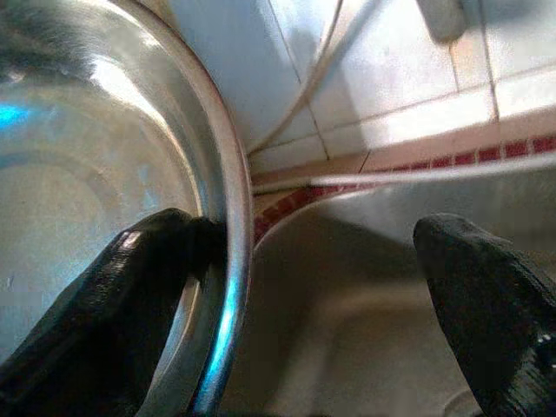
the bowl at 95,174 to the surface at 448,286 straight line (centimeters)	12
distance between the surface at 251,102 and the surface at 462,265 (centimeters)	42
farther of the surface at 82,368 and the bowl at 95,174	bowl at 95,174
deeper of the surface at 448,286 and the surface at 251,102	surface at 251,102
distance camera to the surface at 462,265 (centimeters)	8
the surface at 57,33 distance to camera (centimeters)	12
